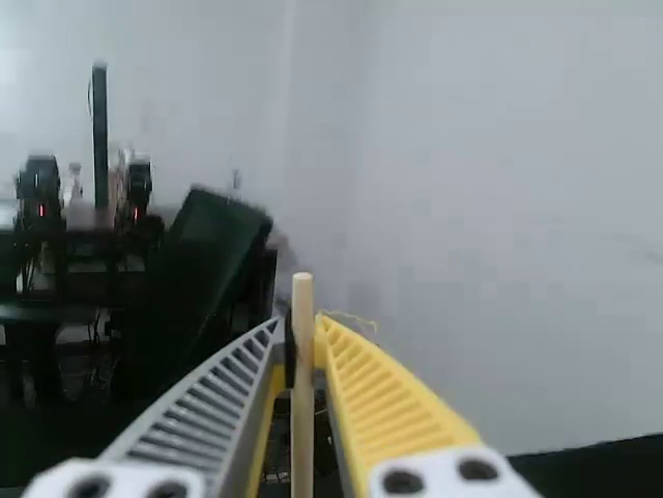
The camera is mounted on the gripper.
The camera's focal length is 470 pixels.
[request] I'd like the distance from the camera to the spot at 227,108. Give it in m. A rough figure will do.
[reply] 1.7 m
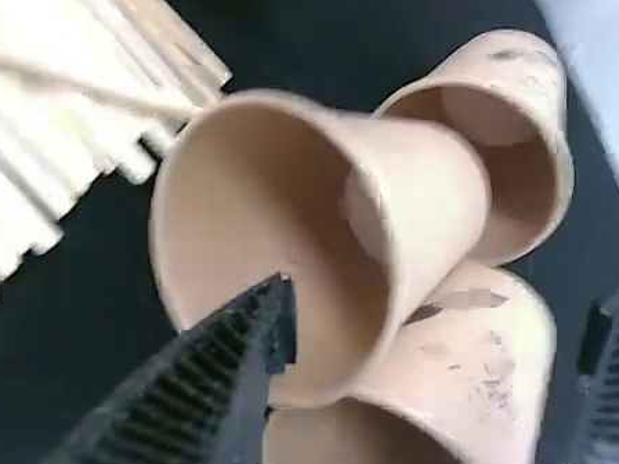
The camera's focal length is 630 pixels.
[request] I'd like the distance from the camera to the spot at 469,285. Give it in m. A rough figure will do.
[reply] 0.2 m
